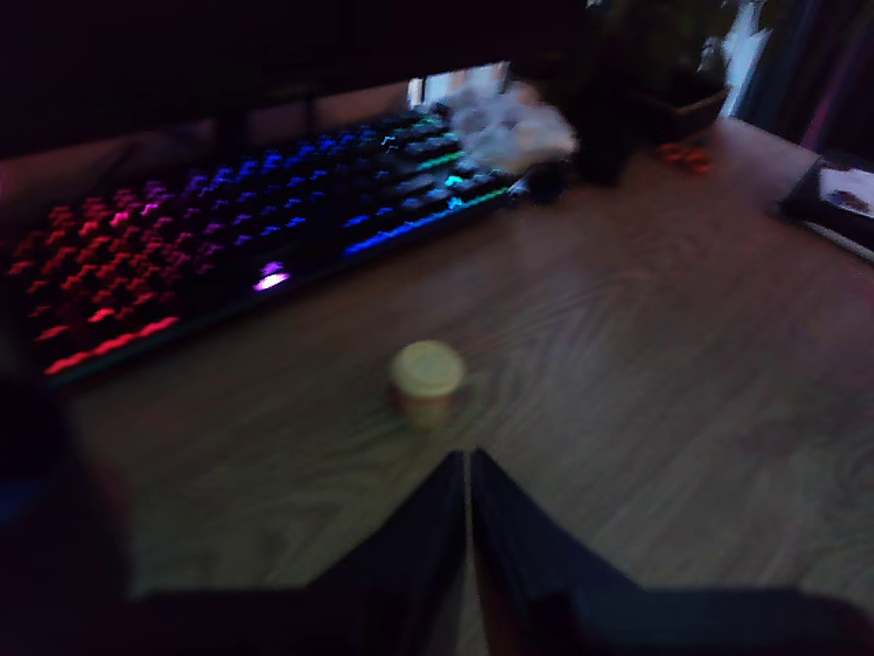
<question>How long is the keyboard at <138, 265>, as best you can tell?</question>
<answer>Around 33.5 centimeters</answer>
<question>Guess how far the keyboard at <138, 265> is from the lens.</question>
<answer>Around 35.9 centimeters</answer>
